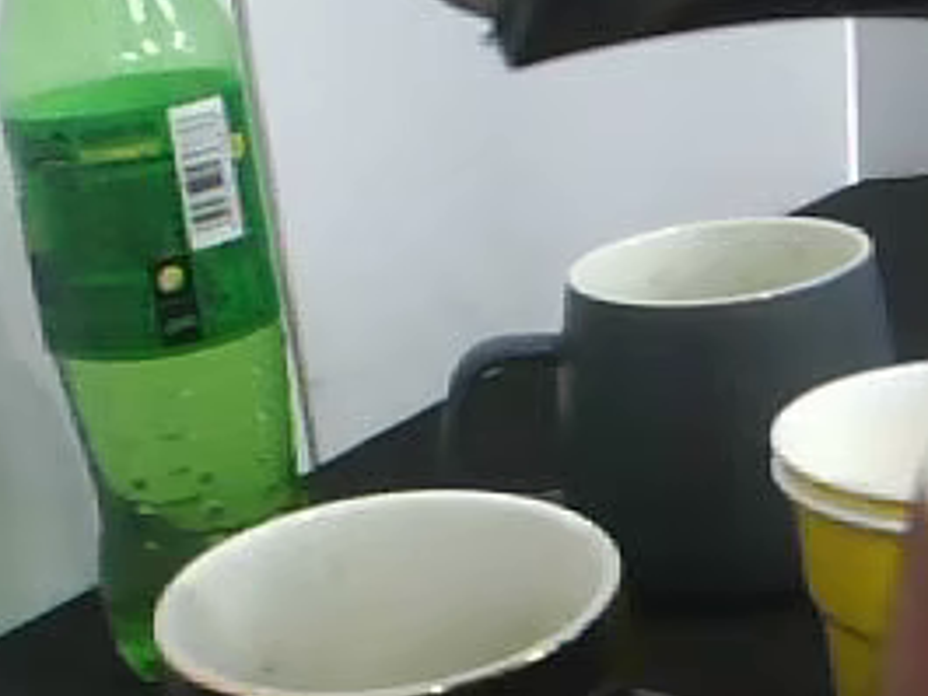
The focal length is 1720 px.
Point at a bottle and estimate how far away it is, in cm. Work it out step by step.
Position in the image: (117, 47)
Opposite edges: (30, 248), (265, 207)
Apparent size = √((265 − 30)² + (248 − 207)²) = 239 px
Physical size ≈ 5.7 cm
Distance from the camera = focal length × physical size ÷ apparent size = 1720 × 5.7 ÷ 239 = 41.0 cm
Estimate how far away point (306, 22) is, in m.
0.557
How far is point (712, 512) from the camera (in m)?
0.438
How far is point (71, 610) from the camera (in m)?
0.509
